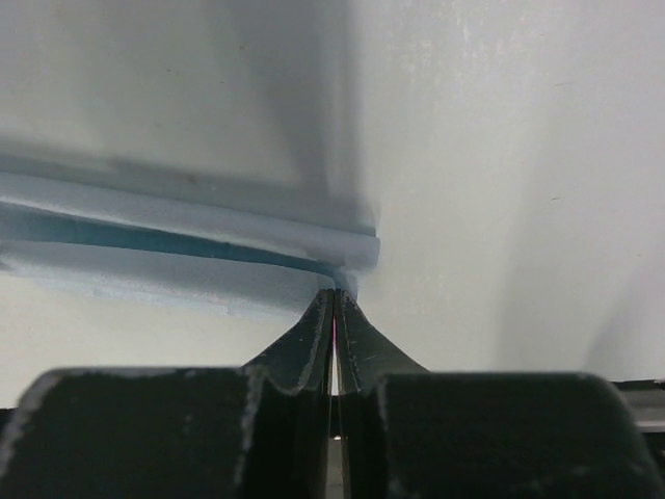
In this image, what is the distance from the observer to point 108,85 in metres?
0.119

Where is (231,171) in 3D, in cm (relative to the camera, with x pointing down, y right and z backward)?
(-2.7, -3.6, -13.6)

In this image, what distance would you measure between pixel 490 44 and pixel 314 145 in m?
0.058

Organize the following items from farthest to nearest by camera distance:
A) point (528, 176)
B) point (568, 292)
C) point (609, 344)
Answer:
point (609, 344), point (568, 292), point (528, 176)

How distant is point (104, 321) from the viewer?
186 mm

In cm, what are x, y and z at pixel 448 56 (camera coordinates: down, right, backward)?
(-5.5, 3.1, -11.3)

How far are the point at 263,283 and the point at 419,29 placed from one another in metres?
0.100

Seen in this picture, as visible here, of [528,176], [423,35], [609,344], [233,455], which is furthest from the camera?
[609,344]

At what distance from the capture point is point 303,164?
13.4 centimetres

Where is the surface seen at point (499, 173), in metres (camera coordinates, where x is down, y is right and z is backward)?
(-0.026, 0.054, -0.135)

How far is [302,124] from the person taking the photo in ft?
0.412

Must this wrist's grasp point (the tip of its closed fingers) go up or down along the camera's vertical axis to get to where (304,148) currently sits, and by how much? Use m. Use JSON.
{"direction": "up", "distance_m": 0.050}

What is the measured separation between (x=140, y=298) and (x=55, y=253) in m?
0.037

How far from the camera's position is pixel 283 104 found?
0.122m

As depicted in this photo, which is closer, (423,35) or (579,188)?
(423,35)

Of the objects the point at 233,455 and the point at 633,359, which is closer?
the point at 233,455

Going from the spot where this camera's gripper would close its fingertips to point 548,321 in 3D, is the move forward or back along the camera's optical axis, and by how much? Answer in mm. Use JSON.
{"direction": "forward", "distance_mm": 30}

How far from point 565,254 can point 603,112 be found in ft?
0.182

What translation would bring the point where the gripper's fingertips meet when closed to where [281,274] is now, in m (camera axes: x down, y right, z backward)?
(-0.008, -0.020, -0.007)

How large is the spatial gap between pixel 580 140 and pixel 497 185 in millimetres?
28

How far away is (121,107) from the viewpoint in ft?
0.403

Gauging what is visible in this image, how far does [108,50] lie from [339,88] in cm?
6.6

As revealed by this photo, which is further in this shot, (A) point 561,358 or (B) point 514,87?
(A) point 561,358

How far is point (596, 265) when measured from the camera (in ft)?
0.520

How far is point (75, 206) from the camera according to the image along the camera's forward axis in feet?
0.458

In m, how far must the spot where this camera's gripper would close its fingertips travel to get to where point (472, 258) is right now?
0.056

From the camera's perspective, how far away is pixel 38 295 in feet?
0.578
